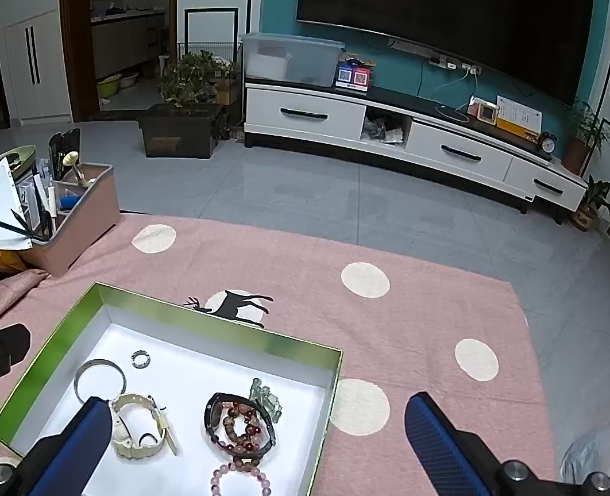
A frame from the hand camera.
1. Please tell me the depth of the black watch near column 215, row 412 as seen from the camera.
1 ft
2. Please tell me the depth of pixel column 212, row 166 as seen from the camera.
5 ft
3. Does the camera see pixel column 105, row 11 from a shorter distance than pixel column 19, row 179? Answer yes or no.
no
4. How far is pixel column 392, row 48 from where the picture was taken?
6 ft
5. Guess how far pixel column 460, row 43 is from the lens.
5 ft
